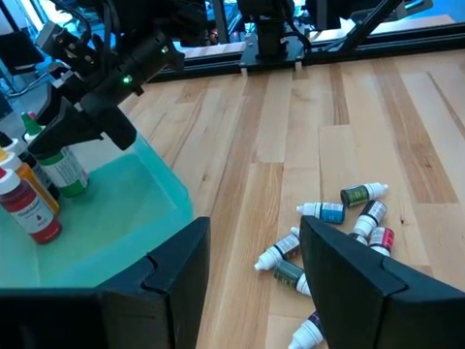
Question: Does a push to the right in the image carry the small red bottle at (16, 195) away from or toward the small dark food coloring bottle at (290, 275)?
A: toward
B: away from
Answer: A

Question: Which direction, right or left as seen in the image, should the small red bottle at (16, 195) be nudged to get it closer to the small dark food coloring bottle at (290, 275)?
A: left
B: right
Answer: B

